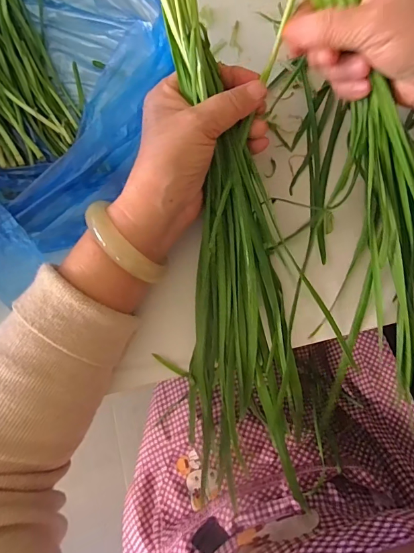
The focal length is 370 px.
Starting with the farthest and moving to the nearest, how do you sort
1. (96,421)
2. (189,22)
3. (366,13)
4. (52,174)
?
(96,421) > (52,174) > (189,22) > (366,13)

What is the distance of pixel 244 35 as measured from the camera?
32.8cm

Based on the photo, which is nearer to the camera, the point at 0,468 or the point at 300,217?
the point at 0,468

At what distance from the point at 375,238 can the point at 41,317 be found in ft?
0.787

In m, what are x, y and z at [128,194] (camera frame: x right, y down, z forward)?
(-0.049, -0.054, 0.245)

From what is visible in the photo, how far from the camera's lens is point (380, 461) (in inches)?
17.67

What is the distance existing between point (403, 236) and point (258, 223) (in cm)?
11.3

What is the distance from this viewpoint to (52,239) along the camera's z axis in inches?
11.90

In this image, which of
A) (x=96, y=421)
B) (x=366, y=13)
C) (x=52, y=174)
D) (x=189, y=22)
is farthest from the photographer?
(x=96, y=421)

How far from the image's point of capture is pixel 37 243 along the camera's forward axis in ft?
0.961

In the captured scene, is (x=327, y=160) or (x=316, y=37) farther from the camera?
(x=327, y=160)

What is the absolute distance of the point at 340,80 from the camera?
9.79 inches

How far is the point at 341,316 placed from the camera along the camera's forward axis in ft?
0.939

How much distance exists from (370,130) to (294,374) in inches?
7.56

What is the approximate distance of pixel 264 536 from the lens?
1.021ft

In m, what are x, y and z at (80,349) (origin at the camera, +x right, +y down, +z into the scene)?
(-0.079, 0.045, 0.250)

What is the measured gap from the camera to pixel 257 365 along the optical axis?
11.25 inches

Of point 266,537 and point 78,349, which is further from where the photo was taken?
point 266,537

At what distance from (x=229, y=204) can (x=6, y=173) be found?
16.5 centimetres

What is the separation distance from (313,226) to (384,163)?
71 mm

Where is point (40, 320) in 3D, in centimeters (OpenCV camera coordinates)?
(-10.0, 2.6, 24.3)

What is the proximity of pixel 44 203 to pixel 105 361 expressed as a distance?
12.6 cm

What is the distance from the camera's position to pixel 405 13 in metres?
0.197
